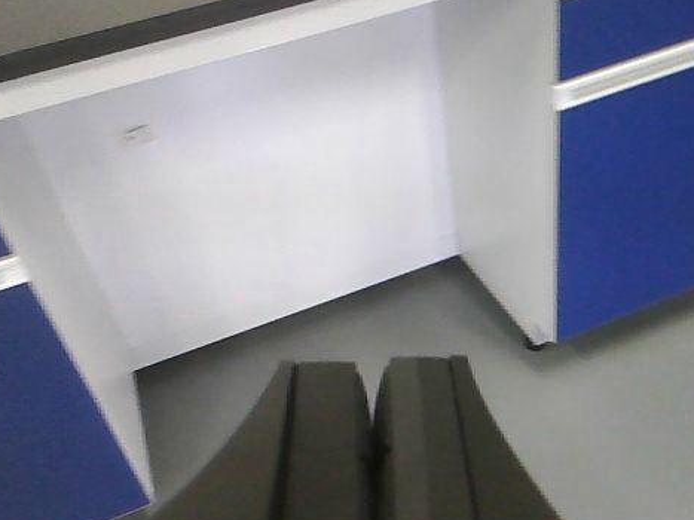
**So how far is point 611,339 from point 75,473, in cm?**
86.3 cm

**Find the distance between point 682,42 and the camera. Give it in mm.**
928 mm

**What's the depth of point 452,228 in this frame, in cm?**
143.5 cm

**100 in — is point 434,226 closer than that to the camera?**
yes

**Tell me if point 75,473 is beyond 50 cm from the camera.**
yes

